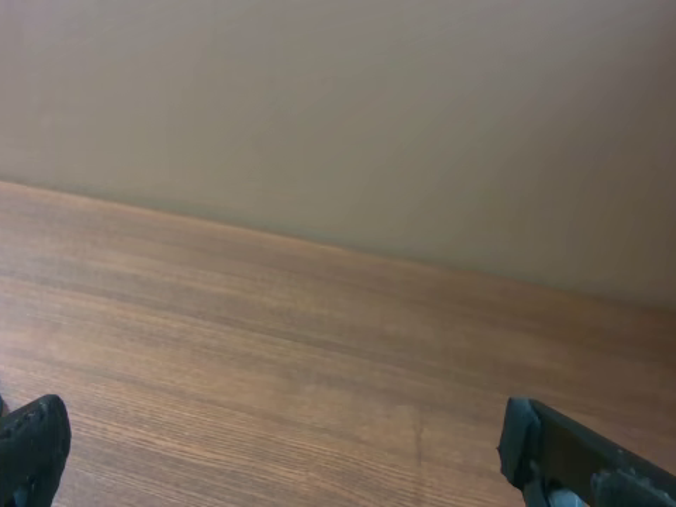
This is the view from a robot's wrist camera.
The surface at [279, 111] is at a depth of 23 inches.
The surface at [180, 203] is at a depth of 25 inches.
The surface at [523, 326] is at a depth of 21 inches.
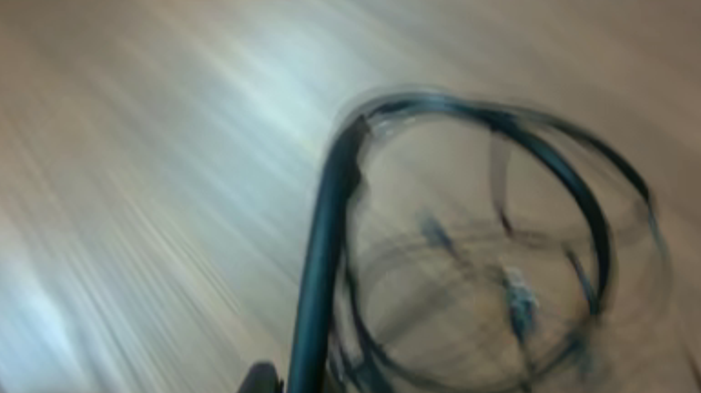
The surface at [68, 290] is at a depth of 20 inches.
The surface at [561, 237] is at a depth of 18 inches.
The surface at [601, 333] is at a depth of 17 inches.
